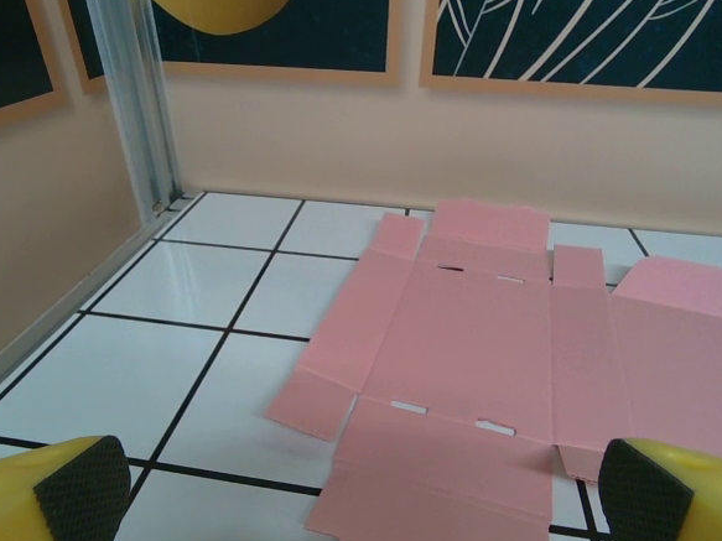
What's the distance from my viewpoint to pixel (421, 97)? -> Approximately 44.9 cm
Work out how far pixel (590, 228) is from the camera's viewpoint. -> Approximately 43.7 cm
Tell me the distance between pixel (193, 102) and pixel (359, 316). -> Approximately 30.1 cm
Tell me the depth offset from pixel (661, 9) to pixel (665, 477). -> Approximately -31.2 cm
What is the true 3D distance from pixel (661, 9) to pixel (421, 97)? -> Approximately 19.7 cm
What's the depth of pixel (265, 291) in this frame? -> Approximately 34.5 cm
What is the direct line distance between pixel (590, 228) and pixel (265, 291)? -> Approximately 29.1 cm
